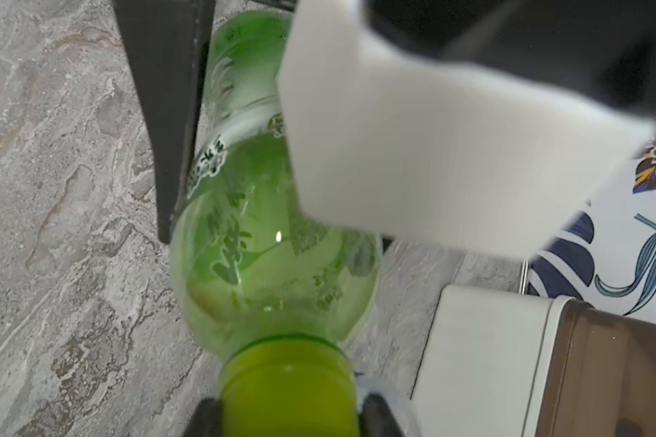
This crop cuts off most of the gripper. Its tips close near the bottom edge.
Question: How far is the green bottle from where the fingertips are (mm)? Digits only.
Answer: 36

